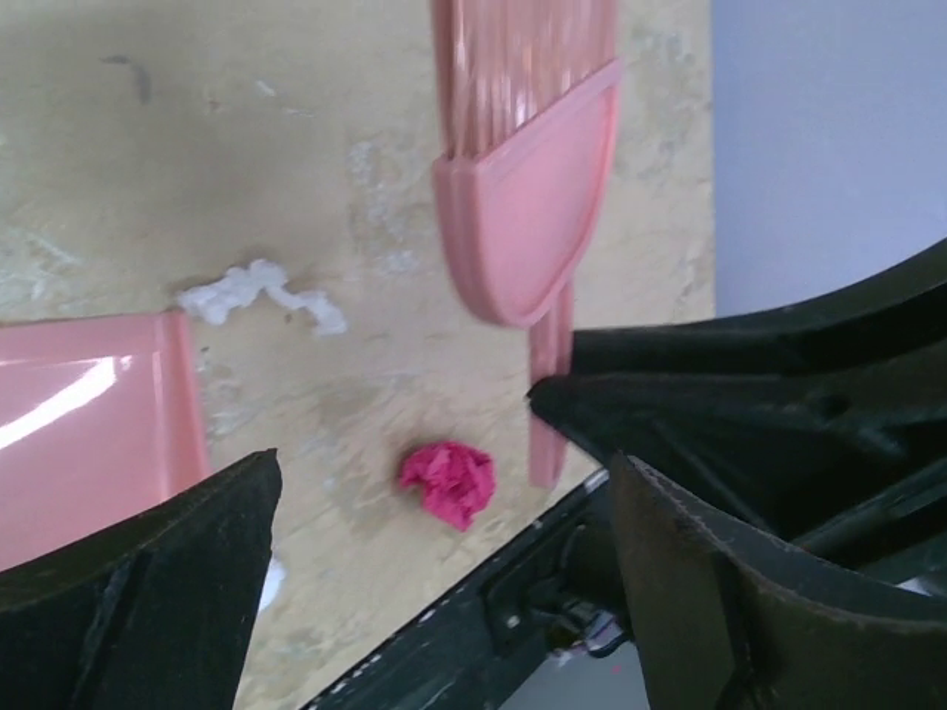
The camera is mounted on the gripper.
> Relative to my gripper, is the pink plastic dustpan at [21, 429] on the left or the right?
Left.
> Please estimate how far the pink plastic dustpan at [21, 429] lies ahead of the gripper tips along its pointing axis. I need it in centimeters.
Around 6.2 centimetres.
